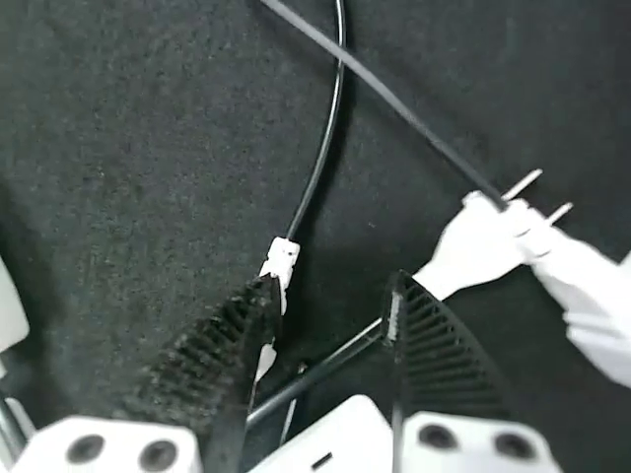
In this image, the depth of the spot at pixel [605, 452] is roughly 130 mm.
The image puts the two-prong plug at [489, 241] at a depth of 112 mm.
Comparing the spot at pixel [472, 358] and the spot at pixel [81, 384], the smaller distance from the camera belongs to the spot at pixel [472, 358].
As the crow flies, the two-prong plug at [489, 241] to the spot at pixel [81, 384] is 126 mm.
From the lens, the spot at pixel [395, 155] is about 124 mm away.
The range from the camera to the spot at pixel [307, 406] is 133 mm.
